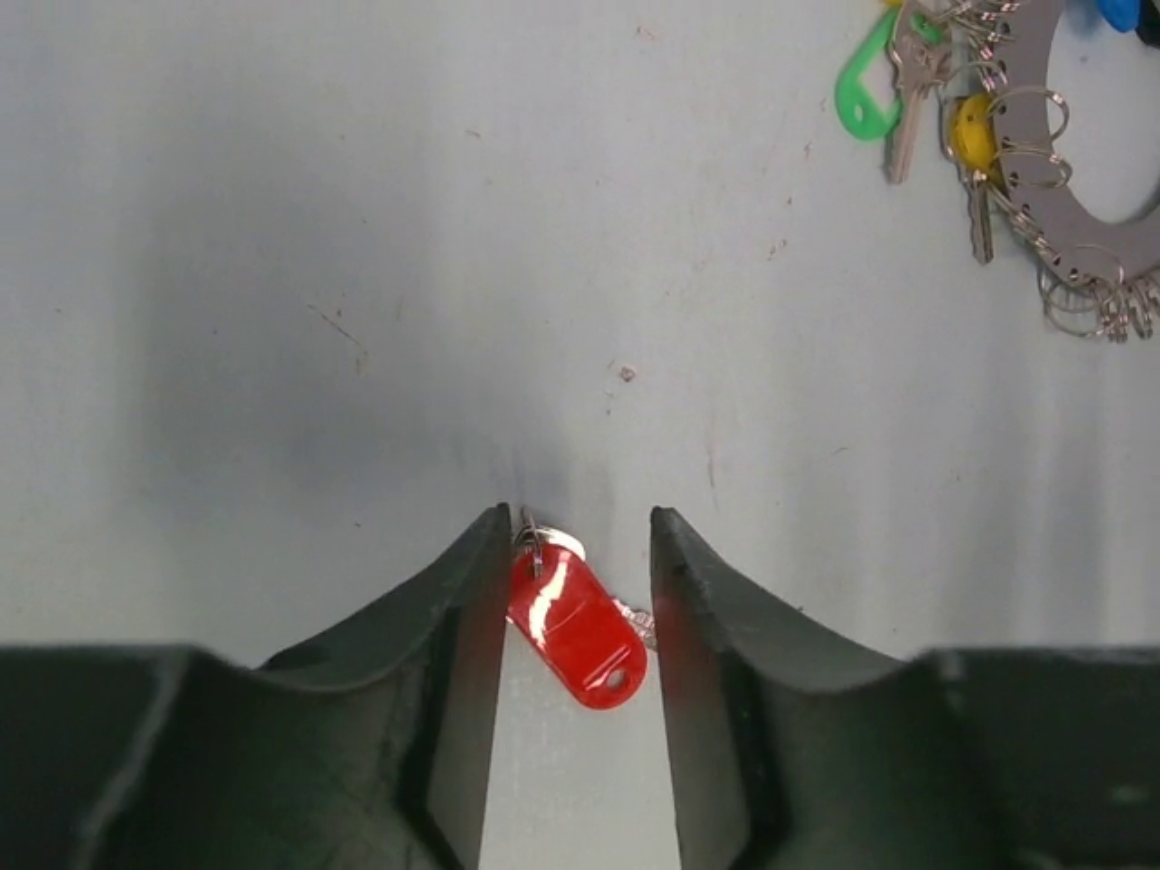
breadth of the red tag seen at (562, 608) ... 22 mm
